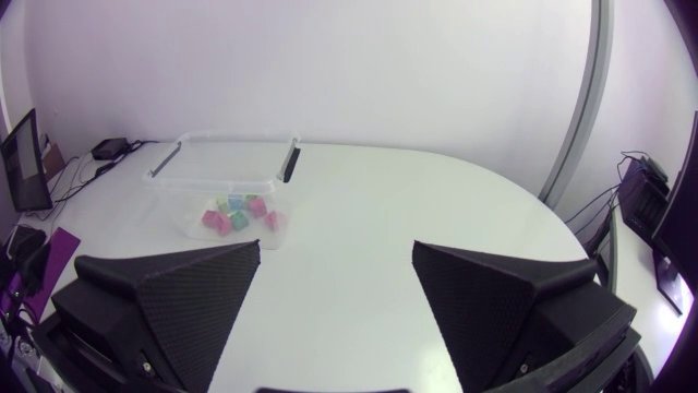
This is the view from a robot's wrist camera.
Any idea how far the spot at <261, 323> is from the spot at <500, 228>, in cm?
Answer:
about 53.8 centimetres
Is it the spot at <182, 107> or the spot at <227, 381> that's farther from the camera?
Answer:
the spot at <182, 107>
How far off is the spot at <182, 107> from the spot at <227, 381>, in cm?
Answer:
about 86.5 centimetres
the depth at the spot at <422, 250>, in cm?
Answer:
about 9.4 centimetres
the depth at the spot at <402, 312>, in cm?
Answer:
about 35.5 centimetres
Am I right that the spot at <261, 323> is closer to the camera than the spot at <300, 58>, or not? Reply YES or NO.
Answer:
YES
